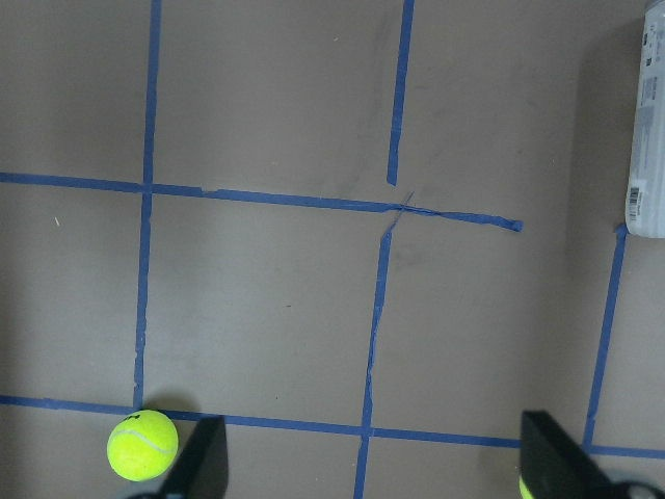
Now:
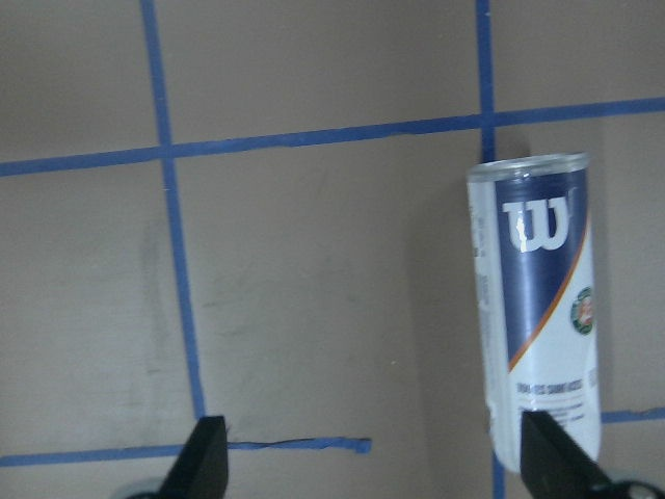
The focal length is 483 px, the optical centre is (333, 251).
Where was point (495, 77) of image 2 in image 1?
out of view
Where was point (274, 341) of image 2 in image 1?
[464, 126]
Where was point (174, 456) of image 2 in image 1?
[361, 211]
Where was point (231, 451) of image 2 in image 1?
[409, 214]
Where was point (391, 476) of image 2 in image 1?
[532, 256]
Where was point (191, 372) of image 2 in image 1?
[392, 142]
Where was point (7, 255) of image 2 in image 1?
[268, 20]
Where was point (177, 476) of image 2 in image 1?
on the gripper
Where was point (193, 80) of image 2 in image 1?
out of view
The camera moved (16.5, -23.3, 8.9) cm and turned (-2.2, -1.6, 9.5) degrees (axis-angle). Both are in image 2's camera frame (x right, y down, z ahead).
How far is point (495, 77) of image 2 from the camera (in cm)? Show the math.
Match in image 1: out of view, so can't triangulate
Estimated depth ~ 34.4 cm
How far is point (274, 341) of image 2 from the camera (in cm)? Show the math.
Match in image 1: (464, 126)
Lens distortion: small
Corrected for the turn = (464, 126) rotated by (2.2, 1.6, -9.5) degrees = (456, 84)
Parallax in y = 84 - 341 = -257 px
Pixels from centre = 84 - 251 = -167 px
Depth = (focal length * move down - pixels from centre * move ahead) / parallax = (483 * (-23.3) - (-167) * 8.9) / (-257) = (-11253.9 - (-1486.3)) / (-257) = -9767.6 / (-257) = 38.0 cm
